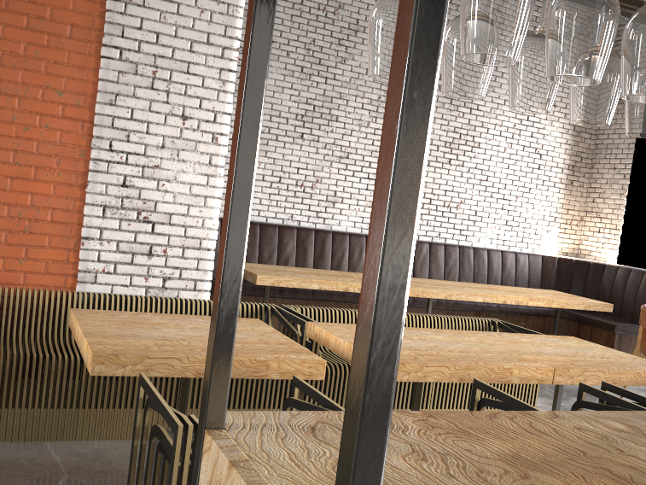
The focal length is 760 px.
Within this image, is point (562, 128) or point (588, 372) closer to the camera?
point (588, 372)

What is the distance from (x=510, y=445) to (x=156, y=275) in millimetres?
3744

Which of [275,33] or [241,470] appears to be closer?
[241,470]

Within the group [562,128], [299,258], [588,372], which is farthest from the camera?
[562,128]

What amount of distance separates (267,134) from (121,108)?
163 inches

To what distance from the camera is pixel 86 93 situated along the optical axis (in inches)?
184

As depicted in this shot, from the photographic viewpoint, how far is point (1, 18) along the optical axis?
4454 millimetres

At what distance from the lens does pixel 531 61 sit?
1348mm

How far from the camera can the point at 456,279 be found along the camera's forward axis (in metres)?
9.36

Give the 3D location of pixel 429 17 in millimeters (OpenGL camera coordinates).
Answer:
(109, 229, -770)

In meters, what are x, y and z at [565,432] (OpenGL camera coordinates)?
(0.52, -0.41, -1.59)

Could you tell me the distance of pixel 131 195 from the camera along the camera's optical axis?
4.80m

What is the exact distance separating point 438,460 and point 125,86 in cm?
392

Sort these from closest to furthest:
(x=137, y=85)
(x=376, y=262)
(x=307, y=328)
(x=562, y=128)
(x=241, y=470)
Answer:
(x=376, y=262) → (x=241, y=470) → (x=307, y=328) → (x=137, y=85) → (x=562, y=128)

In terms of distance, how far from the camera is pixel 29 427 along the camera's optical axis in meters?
4.06

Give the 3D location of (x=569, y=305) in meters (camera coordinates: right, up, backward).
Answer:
(2.64, -0.67, -7.97)

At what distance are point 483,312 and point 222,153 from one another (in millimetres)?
4979

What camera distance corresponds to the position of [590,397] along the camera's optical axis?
6.82 metres

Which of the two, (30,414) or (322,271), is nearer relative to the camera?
(30,414)

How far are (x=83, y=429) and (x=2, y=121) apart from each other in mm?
1837

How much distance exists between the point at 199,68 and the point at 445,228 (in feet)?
18.4

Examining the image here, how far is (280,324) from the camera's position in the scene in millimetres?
5203

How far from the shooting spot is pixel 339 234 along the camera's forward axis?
8.78 meters
